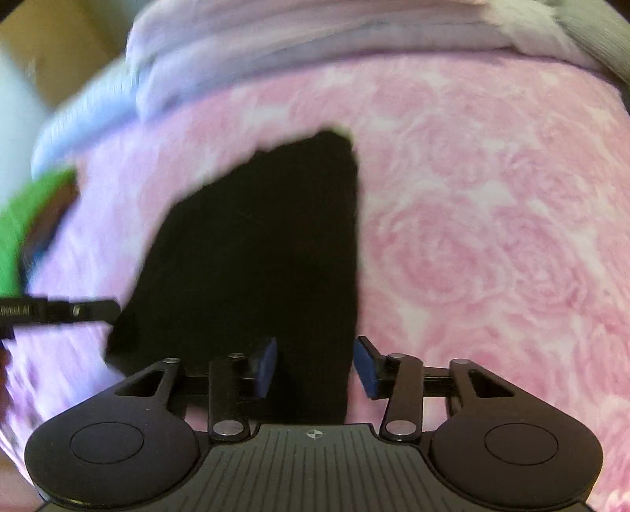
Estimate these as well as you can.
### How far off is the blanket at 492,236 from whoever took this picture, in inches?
Roughly 9.4 in from the viewpoint.

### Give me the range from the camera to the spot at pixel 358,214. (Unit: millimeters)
281 mm or so.

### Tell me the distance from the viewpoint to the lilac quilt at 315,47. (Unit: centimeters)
Approximately 44.4 cm.

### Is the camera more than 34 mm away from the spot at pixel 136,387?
yes

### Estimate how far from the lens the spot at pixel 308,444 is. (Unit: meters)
About 0.053 m.

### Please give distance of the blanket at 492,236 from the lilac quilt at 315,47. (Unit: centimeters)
Somewhere around 48.4 cm.

